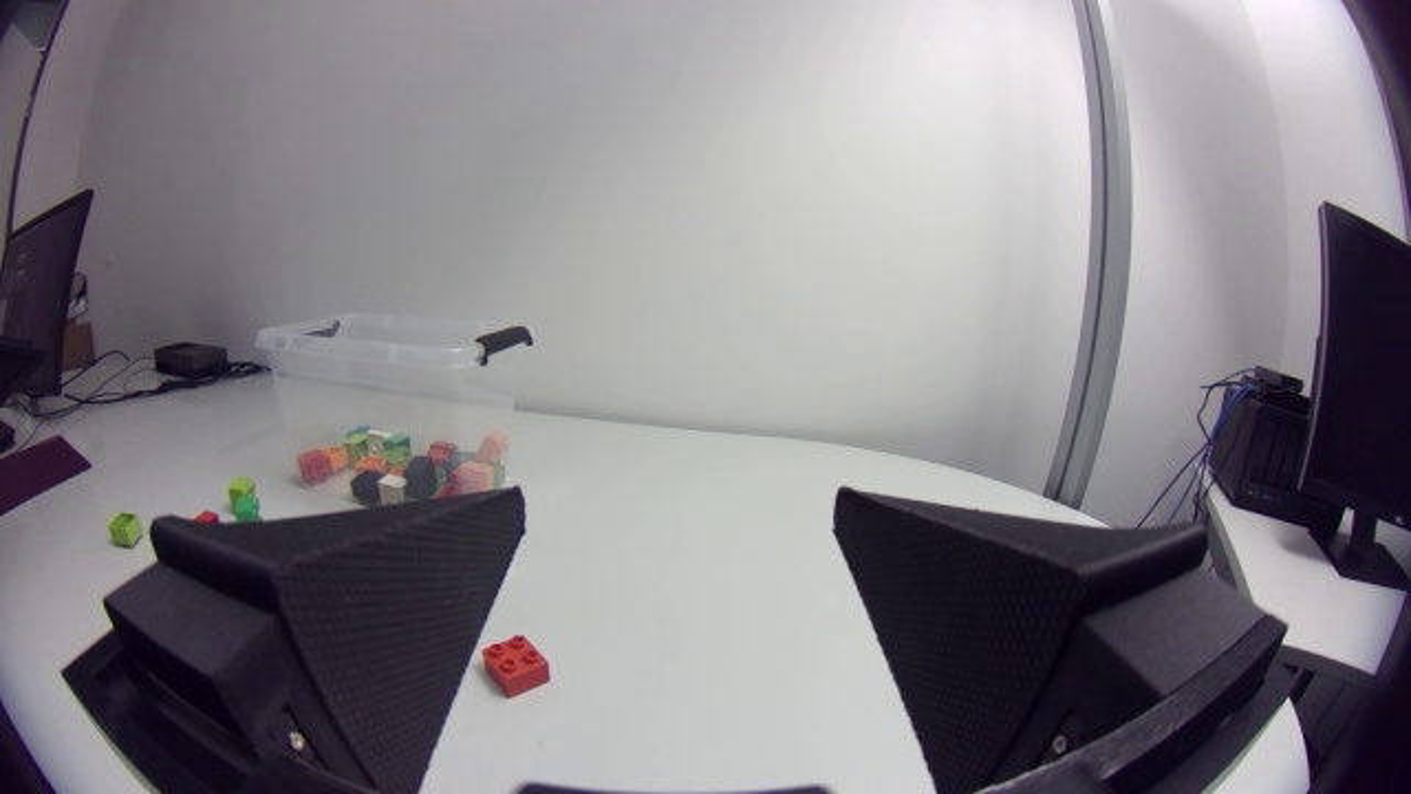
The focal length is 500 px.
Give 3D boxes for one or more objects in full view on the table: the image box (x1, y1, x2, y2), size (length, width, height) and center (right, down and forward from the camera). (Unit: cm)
1. red toy brick: [483, 635, 549, 697]; [3.1, 3.0, 2.3]; [-11.5, 17.2, 26.2] cm

